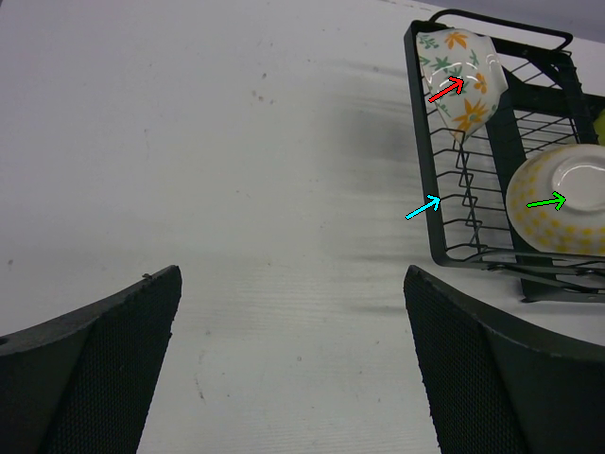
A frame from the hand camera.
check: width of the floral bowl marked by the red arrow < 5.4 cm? No.
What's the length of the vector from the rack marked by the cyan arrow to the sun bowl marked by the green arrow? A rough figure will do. ~12 cm
